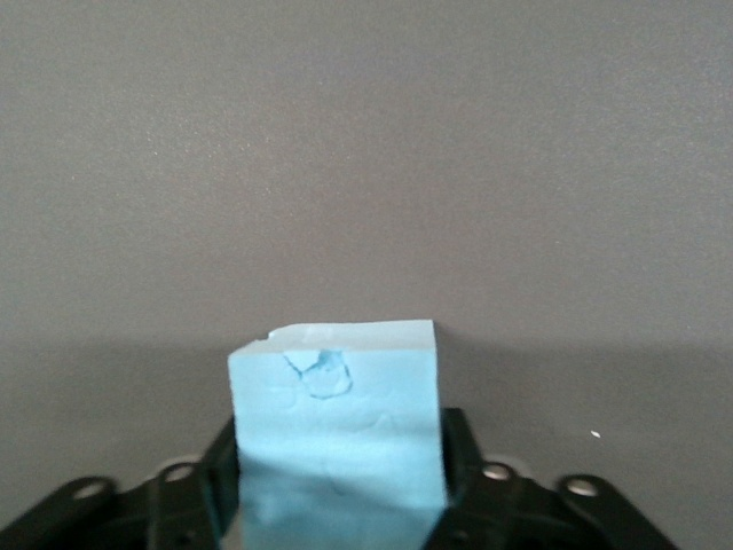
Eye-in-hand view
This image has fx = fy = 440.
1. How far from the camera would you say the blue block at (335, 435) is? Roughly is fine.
13 centimeters
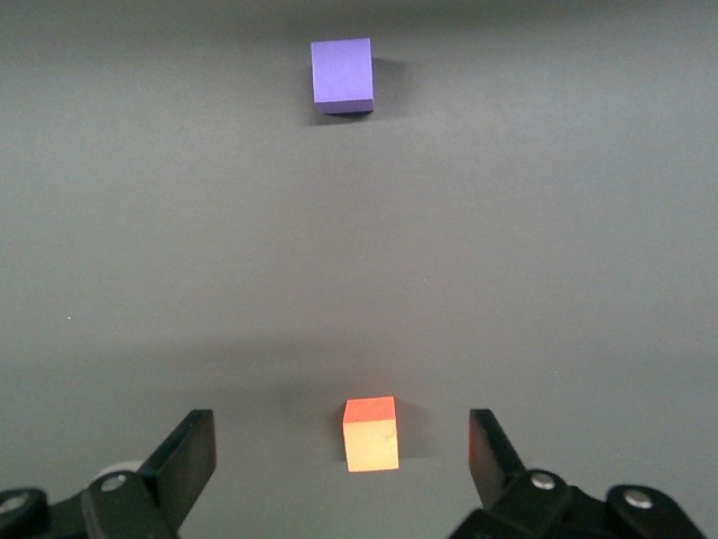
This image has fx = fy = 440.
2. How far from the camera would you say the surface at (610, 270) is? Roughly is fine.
51 centimeters
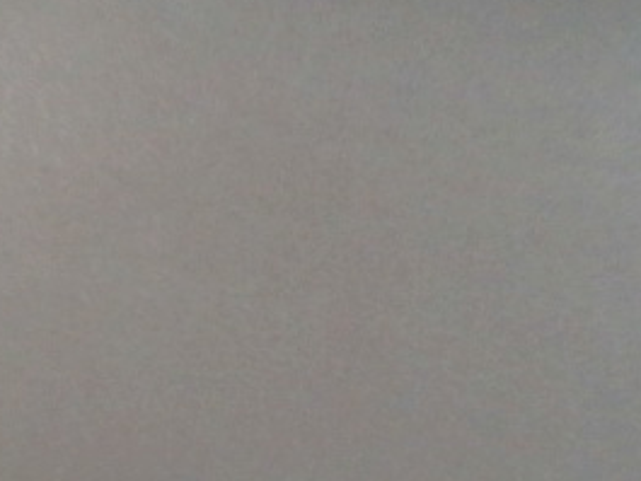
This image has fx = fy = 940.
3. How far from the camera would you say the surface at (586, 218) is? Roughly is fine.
31 centimeters
